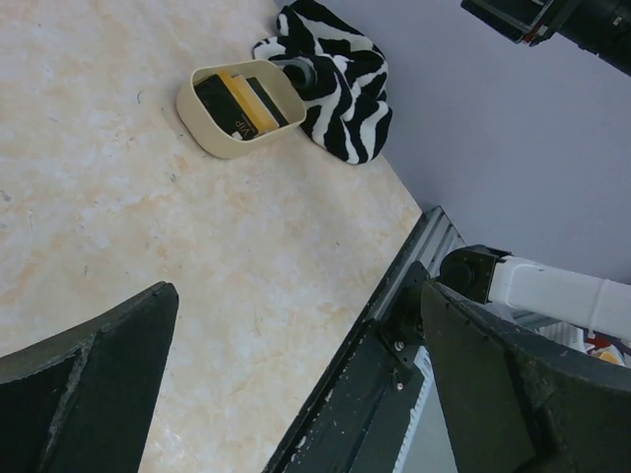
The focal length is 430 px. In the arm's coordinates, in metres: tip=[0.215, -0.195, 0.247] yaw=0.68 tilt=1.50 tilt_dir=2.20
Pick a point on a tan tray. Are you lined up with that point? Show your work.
Tan tray: at (218, 143)
Going straight down, the gripper lands at: (94, 412)
Error right in the image ≈ 0.048 m
Error up in the image ≈ 0.285 m
Image right, in the arm's axes = (cos(yaw), sin(yaw)) = (cos(0.68), sin(0.68)) = (0.778, 0.629)
Image up, in the arm's axes = (-sin(yaw), cos(yaw)) = (-0.629, 0.778)
Move = error right × image right + error up × image up = 0.048 × (0.778, 0.629) + 0.285 × (-0.629, 0.778) = (-0.142, 0.252) m
Goal = tip + move = (0.215, -0.195) + (-0.142, 0.252) = (0.073, 0.057) m
Length of the move = √((-0.142)² + 0.252²) = 0.289 m
Lined up (within 0.02 m)? 0.289 ≥ 0.02, so no
